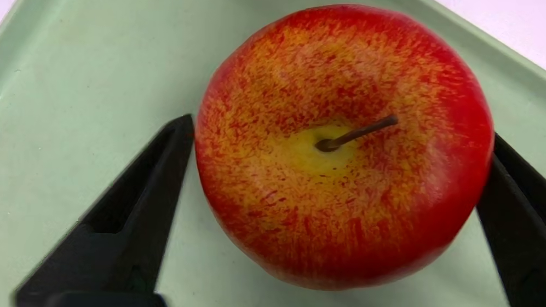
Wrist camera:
For this image, determine the depth of point (160, 98).
(A) 5.2 centimetres
(B) 15.8 centimetres
(C) 27.6 centimetres
(D) 9.1 centimetres
=> B
Could you tell me how far apart point (368, 21) and the apple located at (343, 143) really are?
(A) 5.0 centimetres
(B) 2.9 centimetres
(C) 1.6 centimetres
=> B
In this picture, how far from the camera is the apple located at (343, 143)?
(A) 3.7 centimetres
(B) 1.8 centimetres
(C) 7.8 centimetres
=> C
Which has the larger depth value, point (102, 276) or point (180, 280)?
(A) point (180, 280)
(B) point (102, 276)
=> A
From this vantage point, how far off is point (173, 68)?
(A) 26.7 centimetres
(B) 9.3 centimetres
(C) 5.5 centimetres
(D) 15.8 centimetres
=> D
Roughly how far is point (114, 109) from point (173, 68) in the actual scene?
(A) 1.9 centimetres
(B) 3.2 centimetres
=> B
camera to point (200, 53) longer than camera to point (368, 21)?
(A) Yes
(B) No
=> A
Depth of point (114, 109) from the viewer?
(A) 7.9 centimetres
(B) 16.1 centimetres
=> B
